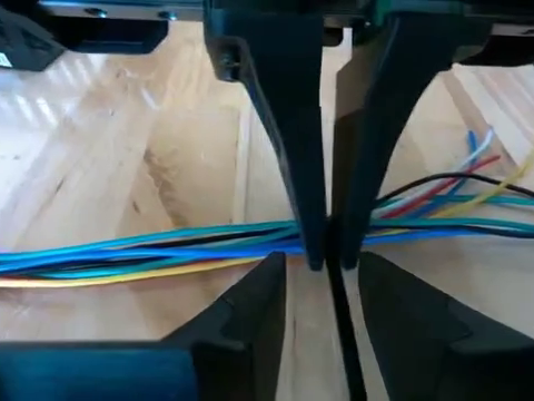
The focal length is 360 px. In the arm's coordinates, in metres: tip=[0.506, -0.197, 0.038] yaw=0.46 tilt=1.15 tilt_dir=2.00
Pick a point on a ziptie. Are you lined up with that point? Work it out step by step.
Ziptie: pixel (343, 324)
Going straight down, the gripper lands at: (315, 313)
Offset right in the image ~ 0.010 m
Offset up in the image ~ -0.005 m
Image right, in the arm's axes = (cos(yaw), sin(yaw)) = (cos(0.46), sin(0.46)) = (0.896, 0.444)
Image up, in the arm's axes = (-sin(yaw), cos(yaw)) = (-0.444, 0.896)
Move = offset right * image right + offset up * image up = 0.010 * (0.896, 0.444) + (-0.005) * (-0.444, 0.896) = (0.011, 0.000) m
New position = tip + move = (0.506, -0.197) + (0.011, 0.000) = (0.517, -0.197) m
Distance to move = sqrt(0.011**2 + 0.000**2) = 0.011 m
Lined up (within 0.02 m)? 0.011 < 0.02, so yes
